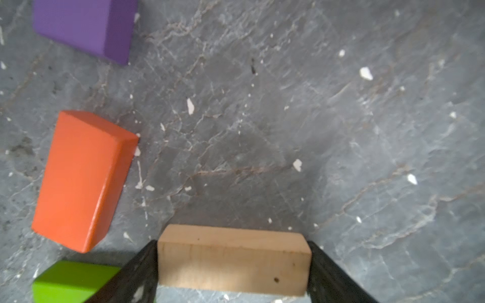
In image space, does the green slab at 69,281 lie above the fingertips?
No.
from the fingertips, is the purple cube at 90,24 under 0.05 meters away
No.
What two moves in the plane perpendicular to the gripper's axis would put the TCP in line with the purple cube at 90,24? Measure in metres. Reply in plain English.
To line the gripper up with the purple cube at 90,24 in its own frame, it should move 0.054 meters to the left and 0.099 meters up.
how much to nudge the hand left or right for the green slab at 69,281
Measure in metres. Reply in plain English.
0.087 meters to the left, more or less.
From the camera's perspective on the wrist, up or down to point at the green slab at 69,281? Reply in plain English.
It has to go down to point at the green slab at 69,281.
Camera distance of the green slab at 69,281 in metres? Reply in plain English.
Estimated at 0.092 meters.
